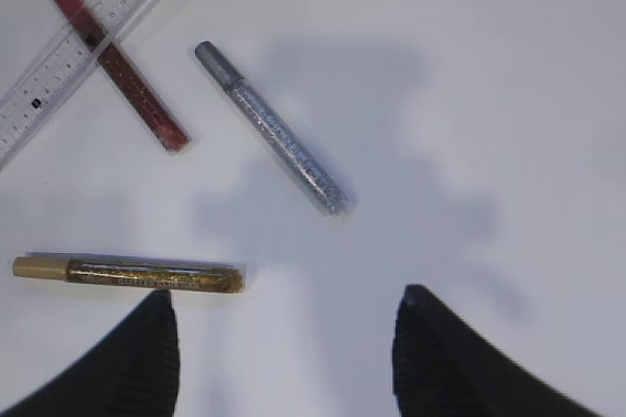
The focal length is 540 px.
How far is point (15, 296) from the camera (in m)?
0.315
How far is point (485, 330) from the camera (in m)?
0.289
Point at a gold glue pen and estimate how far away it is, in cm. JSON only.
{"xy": [132, 272], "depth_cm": 30.0}
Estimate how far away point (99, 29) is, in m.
0.324
